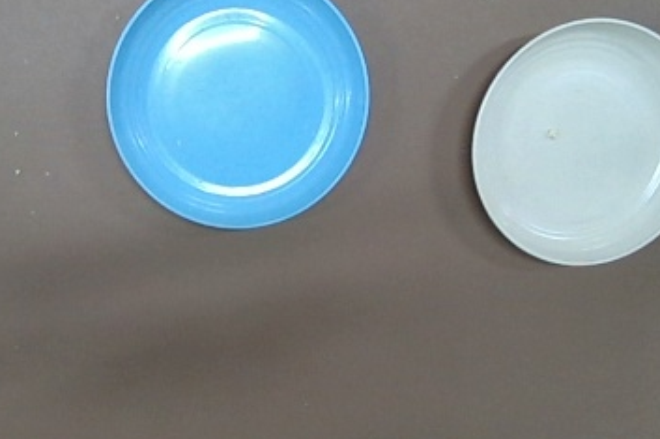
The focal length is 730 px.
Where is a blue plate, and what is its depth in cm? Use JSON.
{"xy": [238, 84], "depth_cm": 55.9}
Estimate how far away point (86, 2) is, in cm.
54.8
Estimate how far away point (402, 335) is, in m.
0.612
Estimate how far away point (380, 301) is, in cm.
60.5
